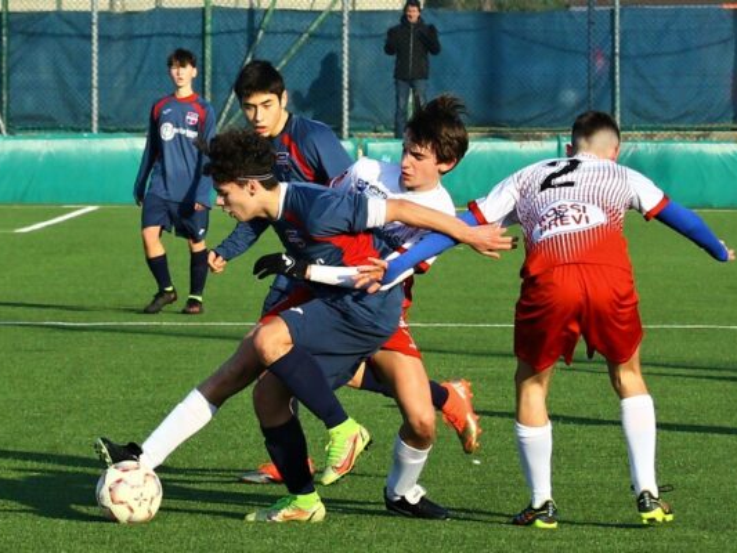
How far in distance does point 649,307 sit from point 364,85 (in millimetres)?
23591

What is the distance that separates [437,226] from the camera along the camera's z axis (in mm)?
14578

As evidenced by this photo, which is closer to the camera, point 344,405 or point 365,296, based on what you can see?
point 365,296

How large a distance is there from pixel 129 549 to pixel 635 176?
285 centimetres

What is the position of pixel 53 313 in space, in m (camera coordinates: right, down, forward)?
(-2.60, 0.30, 30.30)

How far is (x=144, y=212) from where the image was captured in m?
30.5

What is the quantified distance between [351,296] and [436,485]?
2.27m

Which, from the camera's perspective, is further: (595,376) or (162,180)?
(162,180)

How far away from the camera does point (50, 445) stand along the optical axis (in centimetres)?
1880

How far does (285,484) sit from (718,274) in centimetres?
2109

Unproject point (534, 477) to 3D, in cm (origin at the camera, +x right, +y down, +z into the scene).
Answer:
(67, 82, 1495)

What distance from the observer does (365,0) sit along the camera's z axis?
59094 millimetres

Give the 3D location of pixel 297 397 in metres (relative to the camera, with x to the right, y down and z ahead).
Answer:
(-0.28, 0.48, 14.64)

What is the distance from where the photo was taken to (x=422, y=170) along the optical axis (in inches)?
620

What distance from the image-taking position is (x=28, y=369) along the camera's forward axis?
24001 millimetres

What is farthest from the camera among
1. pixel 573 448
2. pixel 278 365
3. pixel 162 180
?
pixel 162 180

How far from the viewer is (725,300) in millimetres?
32529

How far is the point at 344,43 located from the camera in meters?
53.0

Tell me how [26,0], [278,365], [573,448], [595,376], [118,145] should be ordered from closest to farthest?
[278,365], [573,448], [595,376], [118,145], [26,0]

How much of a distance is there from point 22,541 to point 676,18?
41.7 m

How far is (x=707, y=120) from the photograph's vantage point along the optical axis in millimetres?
54935

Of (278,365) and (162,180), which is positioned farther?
(162,180)

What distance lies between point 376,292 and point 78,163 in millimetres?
36032
